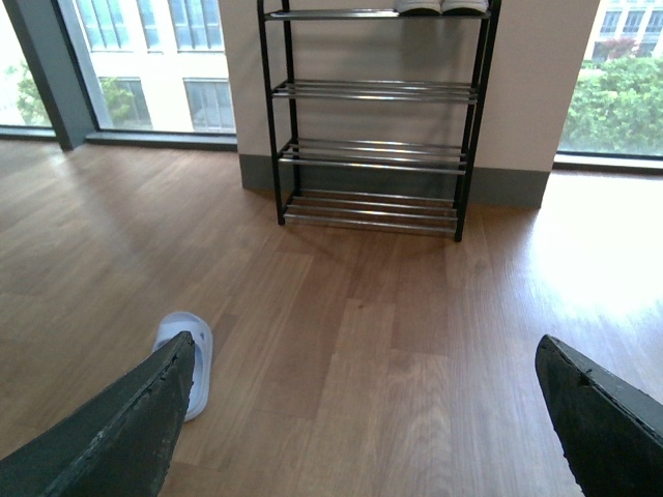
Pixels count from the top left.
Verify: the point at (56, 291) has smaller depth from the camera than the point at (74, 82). yes
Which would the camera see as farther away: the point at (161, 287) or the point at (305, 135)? the point at (305, 135)
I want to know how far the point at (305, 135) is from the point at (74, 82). 1.145 m
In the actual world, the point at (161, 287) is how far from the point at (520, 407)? 0.767 m
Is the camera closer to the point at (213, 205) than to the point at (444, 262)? no
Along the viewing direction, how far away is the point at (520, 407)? 0.669 m
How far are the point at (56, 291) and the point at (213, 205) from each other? 0.496 m
